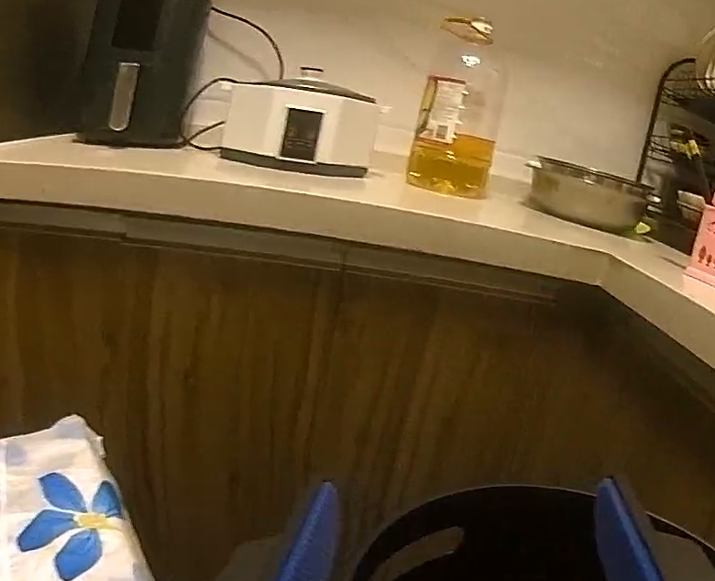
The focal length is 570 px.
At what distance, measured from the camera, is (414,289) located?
0.73 metres

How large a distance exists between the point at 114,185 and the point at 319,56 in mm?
642

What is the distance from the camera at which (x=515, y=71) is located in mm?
1172

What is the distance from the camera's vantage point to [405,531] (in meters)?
0.26

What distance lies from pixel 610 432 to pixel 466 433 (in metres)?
0.22

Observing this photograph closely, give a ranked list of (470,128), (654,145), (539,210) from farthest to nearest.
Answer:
(654,145), (539,210), (470,128)

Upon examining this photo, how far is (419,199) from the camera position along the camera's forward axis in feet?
2.69

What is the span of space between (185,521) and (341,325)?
16.25 inches

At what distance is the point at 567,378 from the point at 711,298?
0.26 m

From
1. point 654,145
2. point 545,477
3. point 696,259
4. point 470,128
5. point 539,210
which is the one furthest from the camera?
point 654,145

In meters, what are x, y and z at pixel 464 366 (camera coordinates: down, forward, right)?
(0.104, 0.765, 0.146)

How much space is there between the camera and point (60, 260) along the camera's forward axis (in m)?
0.69

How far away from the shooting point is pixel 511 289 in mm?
736

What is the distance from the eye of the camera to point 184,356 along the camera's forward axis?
0.74 m

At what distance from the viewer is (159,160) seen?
79.8 centimetres

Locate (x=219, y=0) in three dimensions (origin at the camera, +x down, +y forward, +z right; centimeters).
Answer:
(-62.9, 109.7, -32.2)

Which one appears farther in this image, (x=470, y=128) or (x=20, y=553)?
(x=470, y=128)

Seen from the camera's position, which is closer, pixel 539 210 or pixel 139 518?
pixel 139 518

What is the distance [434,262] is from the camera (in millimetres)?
722

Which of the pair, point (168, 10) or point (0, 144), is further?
point (168, 10)

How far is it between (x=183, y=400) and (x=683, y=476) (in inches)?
25.13

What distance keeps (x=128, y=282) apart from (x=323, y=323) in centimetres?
26.7

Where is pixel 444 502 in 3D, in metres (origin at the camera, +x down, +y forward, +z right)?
(0.110, 0.278, 0.043)
